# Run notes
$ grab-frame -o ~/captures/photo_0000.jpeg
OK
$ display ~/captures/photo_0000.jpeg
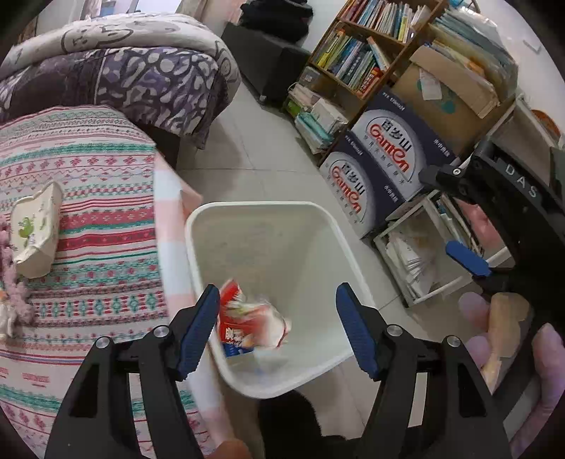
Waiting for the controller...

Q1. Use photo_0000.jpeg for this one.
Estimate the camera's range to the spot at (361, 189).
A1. 29.3 inches.

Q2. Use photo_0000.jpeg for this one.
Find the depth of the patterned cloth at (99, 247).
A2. 6.4 inches.

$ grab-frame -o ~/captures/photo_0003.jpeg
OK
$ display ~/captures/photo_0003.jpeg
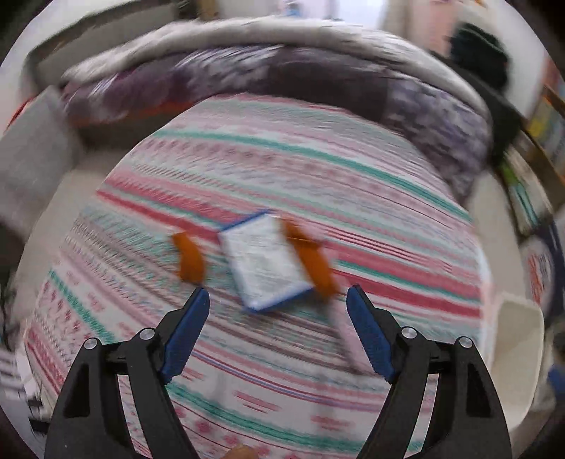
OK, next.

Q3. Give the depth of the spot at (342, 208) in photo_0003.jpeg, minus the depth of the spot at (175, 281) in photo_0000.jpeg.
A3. 2.1 inches.

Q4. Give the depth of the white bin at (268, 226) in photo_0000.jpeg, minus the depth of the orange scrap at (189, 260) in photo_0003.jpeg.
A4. 5.2 inches.

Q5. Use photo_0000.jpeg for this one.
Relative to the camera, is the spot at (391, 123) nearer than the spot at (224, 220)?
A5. No.

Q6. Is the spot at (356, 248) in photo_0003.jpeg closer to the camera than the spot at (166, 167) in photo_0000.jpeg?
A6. Yes.

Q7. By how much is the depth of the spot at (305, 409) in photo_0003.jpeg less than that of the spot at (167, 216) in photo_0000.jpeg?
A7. 3.0 inches.

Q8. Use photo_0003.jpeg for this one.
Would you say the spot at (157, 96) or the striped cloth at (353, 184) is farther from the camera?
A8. The spot at (157, 96).

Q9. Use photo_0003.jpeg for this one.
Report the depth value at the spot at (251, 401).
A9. 5.7 inches.

